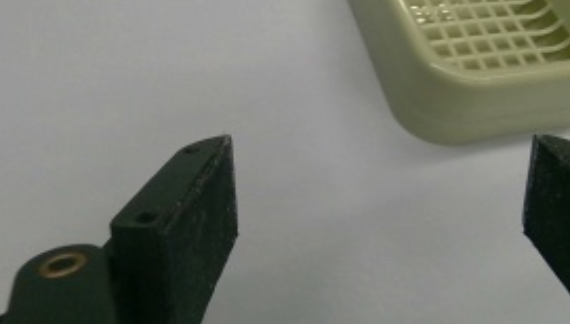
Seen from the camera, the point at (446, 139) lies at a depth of sixteen centimetres.
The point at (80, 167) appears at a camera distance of sixteen centimetres.
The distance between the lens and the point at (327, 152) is sixteen centimetres.
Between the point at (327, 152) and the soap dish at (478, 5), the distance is ten centimetres.
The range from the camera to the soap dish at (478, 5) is nineteen centimetres.
